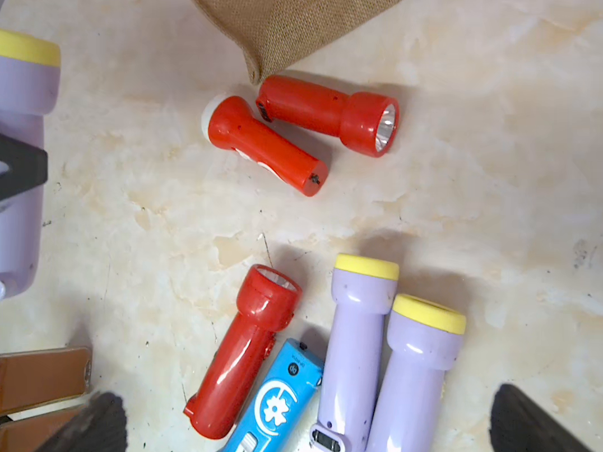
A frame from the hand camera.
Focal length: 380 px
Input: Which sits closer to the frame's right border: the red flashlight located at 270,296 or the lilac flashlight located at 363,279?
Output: the lilac flashlight
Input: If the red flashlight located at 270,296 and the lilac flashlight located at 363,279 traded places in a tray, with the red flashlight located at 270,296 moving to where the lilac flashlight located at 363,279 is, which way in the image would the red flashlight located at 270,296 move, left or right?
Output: right
